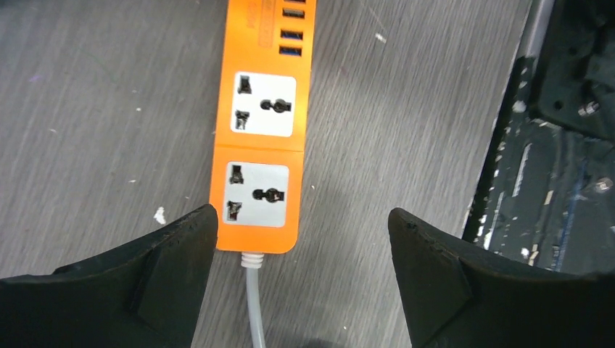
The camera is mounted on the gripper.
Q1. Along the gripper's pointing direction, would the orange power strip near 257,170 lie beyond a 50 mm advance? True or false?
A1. false

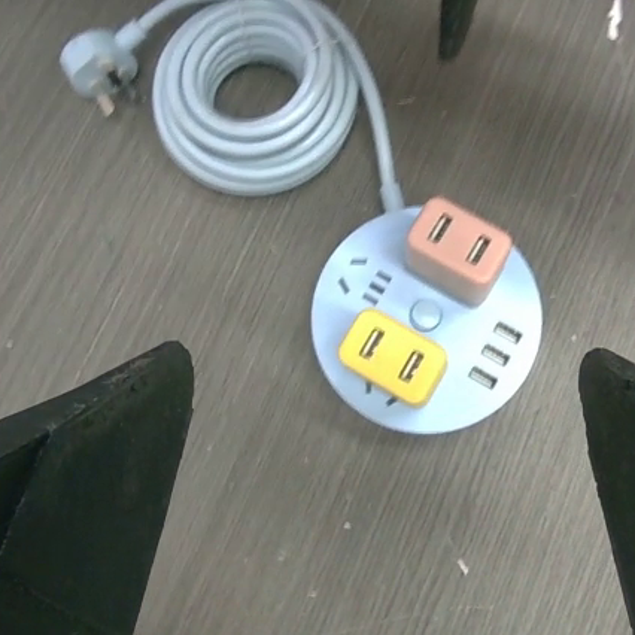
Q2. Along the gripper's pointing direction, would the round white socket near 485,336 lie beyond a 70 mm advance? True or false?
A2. true

